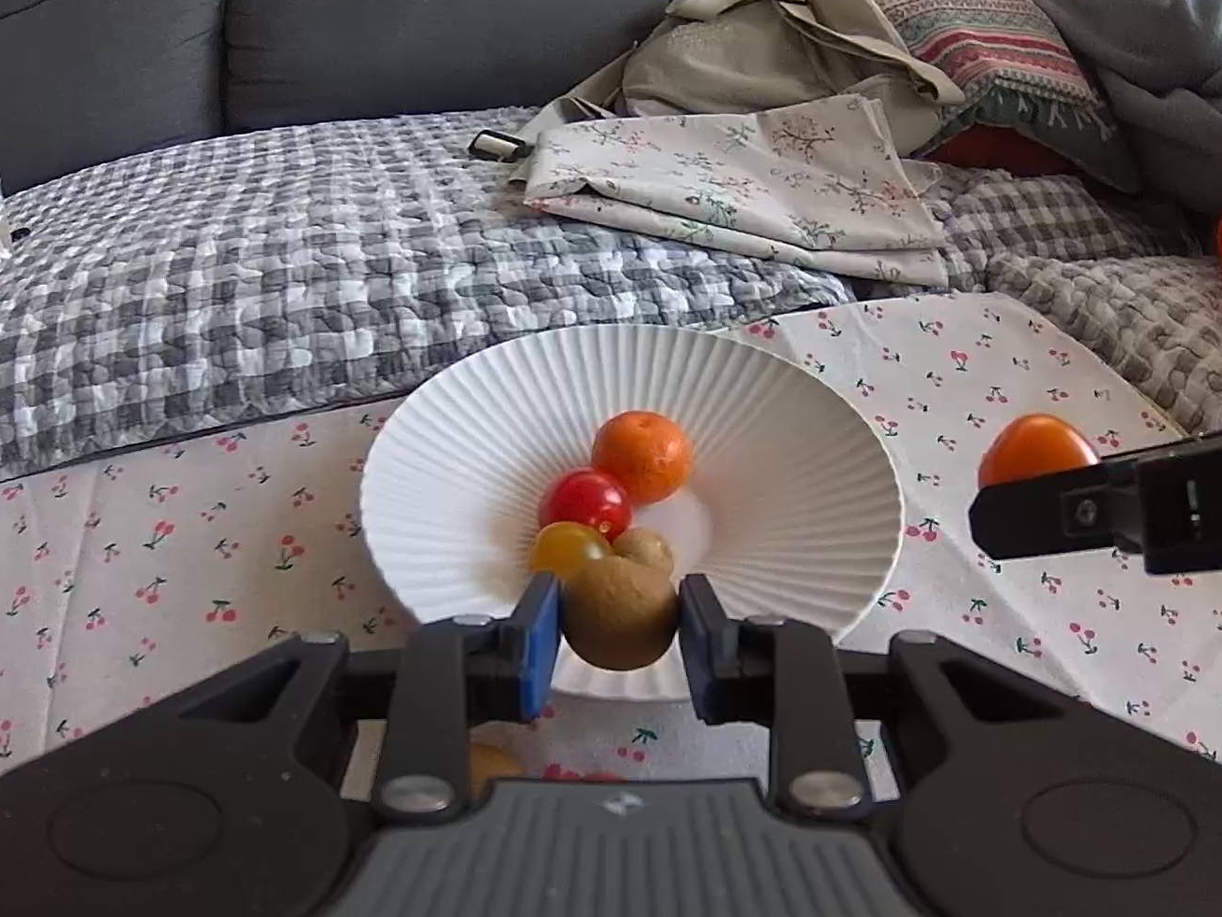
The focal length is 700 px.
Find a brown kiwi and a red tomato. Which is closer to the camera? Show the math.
Brown kiwi: pixel (617, 604), depth ≈ 14.5 cm
Red tomato: pixel (591, 499), depth ≈ 26.7 cm
Compare the depths: 14.5 < 26.7
Closer to the camera: brown kiwi
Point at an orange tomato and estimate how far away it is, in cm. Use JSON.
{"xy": [1037, 444], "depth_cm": 15.1}
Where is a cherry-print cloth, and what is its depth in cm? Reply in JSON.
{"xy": [47, 604], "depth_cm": 23.7}
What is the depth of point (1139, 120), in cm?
52.7
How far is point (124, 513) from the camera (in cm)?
28.7
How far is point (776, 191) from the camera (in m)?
0.521
